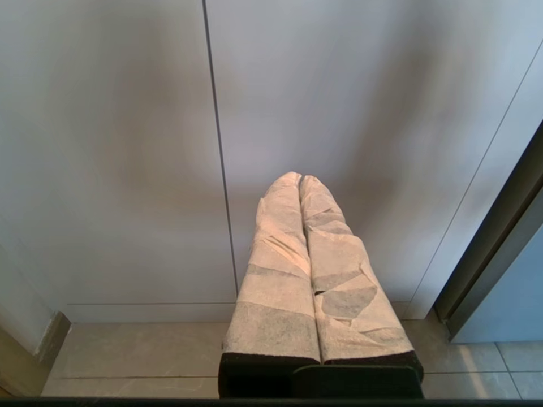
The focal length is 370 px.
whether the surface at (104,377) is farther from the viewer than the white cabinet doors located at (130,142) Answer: yes
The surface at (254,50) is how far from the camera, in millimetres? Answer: 495 millimetres
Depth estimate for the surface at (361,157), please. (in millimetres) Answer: 637 millimetres
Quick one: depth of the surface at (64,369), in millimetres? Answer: 874 millimetres
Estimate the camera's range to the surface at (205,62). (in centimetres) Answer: 49.9 centimetres
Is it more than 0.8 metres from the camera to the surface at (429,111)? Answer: no
